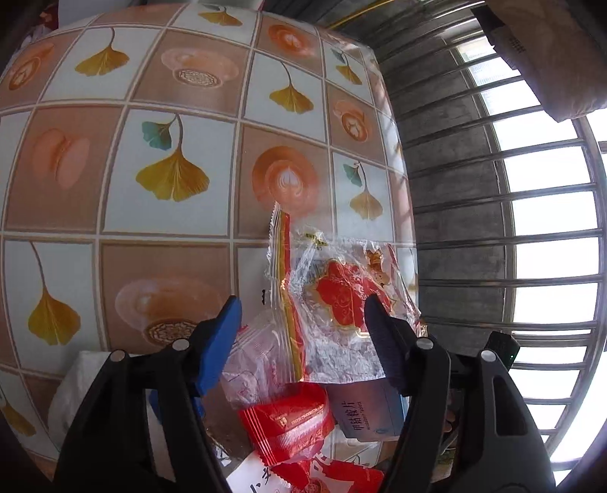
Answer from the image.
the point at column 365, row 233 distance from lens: 0.244 m.
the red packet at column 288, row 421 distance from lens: 0.109 m.
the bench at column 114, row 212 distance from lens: 0.112 m.
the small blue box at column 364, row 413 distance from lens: 0.171 m.
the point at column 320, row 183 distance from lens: 0.214 m.
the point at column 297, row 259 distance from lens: 0.187 m.
